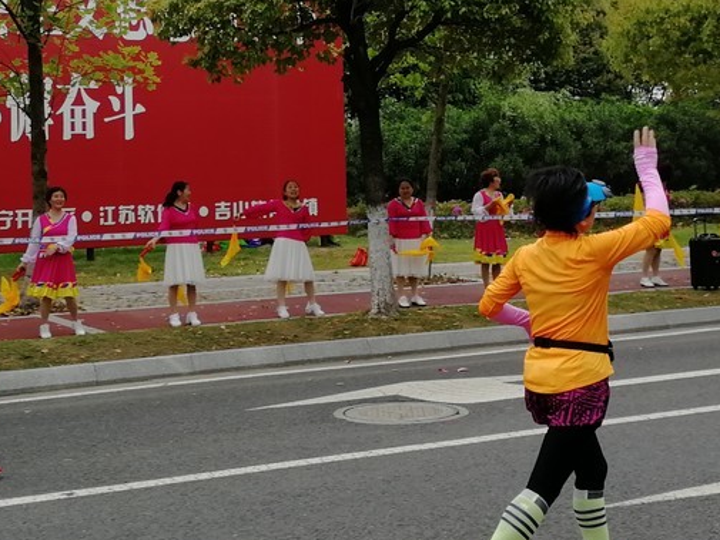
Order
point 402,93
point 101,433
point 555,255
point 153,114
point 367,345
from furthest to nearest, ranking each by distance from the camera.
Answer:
point 402,93, point 153,114, point 367,345, point 101,433, point 555,255

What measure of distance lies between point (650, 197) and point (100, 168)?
1922 cm

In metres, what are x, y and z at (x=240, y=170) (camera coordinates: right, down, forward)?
(-2.39, -1.99, 24.08)

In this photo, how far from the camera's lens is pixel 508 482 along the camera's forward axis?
22.4ft

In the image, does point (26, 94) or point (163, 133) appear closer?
point (26, 94)

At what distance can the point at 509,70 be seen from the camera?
620 inches

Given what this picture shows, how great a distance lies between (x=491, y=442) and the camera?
7.91 metres

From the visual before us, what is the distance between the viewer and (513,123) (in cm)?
3576

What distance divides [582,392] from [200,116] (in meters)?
19.8

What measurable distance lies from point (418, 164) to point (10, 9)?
2098cm

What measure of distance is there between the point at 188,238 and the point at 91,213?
9.15 m

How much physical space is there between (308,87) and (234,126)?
185 cm

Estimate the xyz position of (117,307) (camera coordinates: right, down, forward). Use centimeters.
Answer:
(-326, 50, 1623)

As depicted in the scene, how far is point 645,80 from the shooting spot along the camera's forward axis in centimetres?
1980

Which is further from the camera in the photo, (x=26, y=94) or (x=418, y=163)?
(x=418, y=163)

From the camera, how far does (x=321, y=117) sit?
24.9 meters

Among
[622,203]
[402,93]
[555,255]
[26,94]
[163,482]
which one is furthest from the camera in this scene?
[402,93]

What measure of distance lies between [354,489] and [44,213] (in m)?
8.24

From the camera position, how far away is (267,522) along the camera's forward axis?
6055 millimetres

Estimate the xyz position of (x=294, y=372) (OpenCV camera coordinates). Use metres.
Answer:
(-0.64, 0.98, 11.82)

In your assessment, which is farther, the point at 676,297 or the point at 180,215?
the point at 676,297

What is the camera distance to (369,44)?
15.7 meters

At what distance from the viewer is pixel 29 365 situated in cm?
1155
